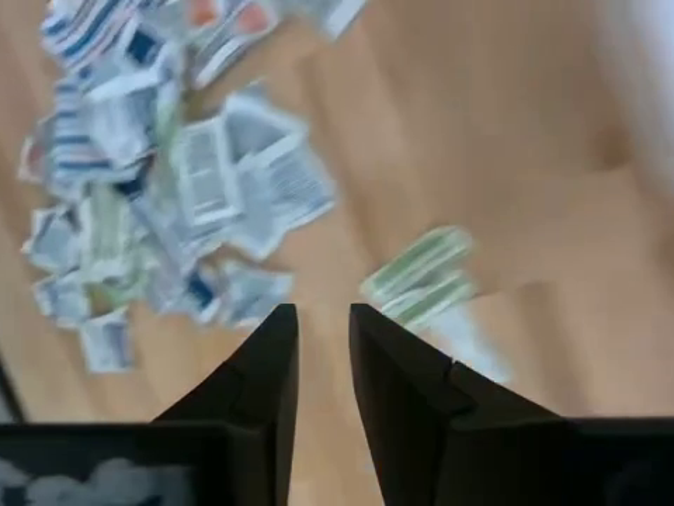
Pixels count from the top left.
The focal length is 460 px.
Between the spot at column 115, row 388 and the spot at column 183, row 38, the one closer to the camera is the spot at column 183, row 38.
The straight-line distance between the spot at column 6, row 69 and the spot at column 83, row 73 is 3.2 in.
The spot at column 6, row 69 is at a depth of 11.3 in.
The estimated depth of the spot at column 83, row 73 from the camera is 10.2 in.
The spot at column 607, row 173 lies at roughly 8.9 in from the camera.
Measured from the camera, the spot at column 83, row 378 is 12.8 in away.
